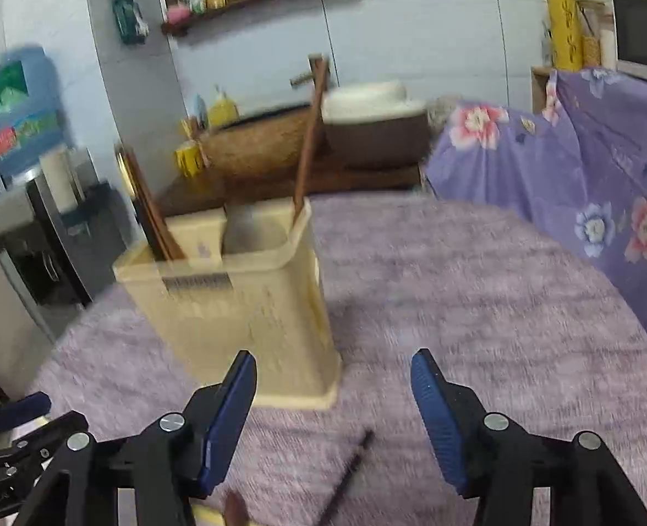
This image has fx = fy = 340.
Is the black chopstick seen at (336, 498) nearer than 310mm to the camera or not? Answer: yes
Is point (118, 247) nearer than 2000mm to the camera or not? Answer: yes
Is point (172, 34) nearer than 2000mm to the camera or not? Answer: yes
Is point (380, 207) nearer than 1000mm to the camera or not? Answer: yes
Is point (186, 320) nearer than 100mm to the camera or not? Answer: no
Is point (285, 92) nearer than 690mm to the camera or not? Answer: no
